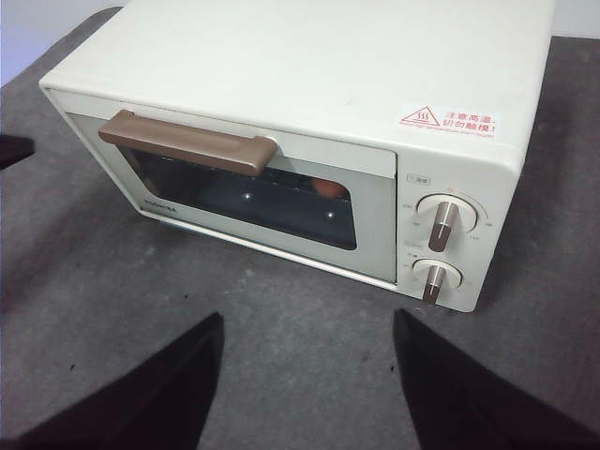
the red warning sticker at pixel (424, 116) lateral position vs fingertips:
Right: 2.6 inches
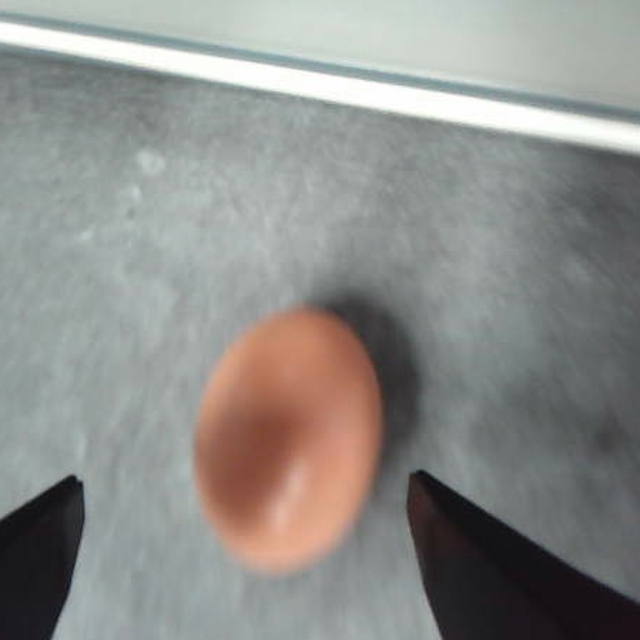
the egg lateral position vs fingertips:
Right: 0.3 inches
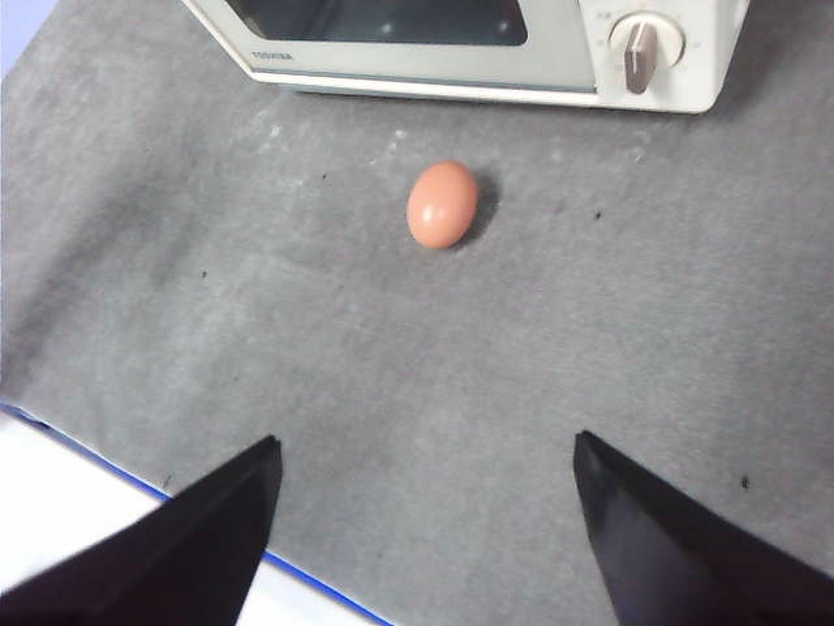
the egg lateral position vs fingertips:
Right: 0.4 inches
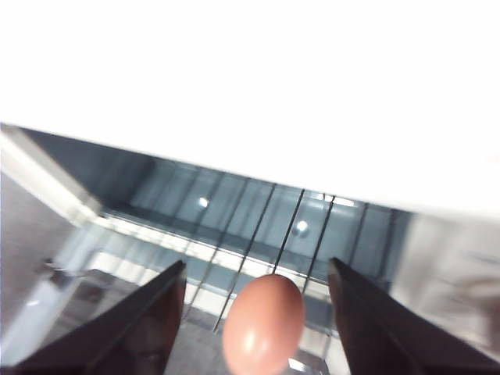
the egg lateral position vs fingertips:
Right: 0.1 inches
